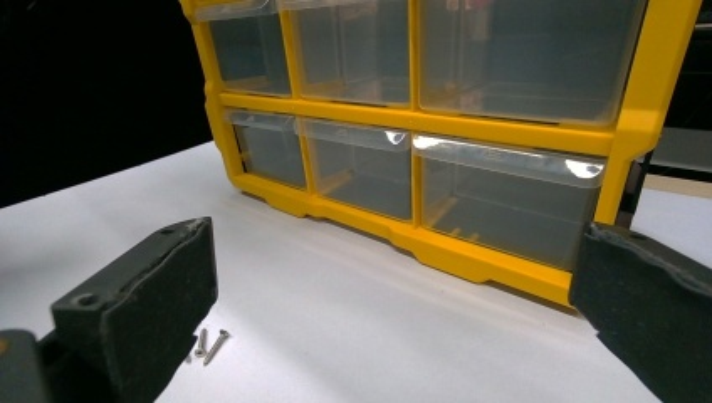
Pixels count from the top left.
* **distance between the spot at [375, 235] and the screws at [215, 348]:** 15.9 centimetres.
* **true distance the spot at [685, 210] to the spot at [447, 32]:** 27.5 centimetres.
* **the screws at [215, 348] distance from viewpoint:** 23.9 centimetres.
* **more remote of the spot at [375, 235] and the spot at [447, 32]:** The spot at [375, 235].
* **farther one between the spot at [338, 360] and the spot at [596, 136]:** The spot at [338, 360].
* **the spot at [685, 210] depth:** 31.6 centimetres.
* **the spot at [138, 351] range from camera:** 6.3 centimetres.
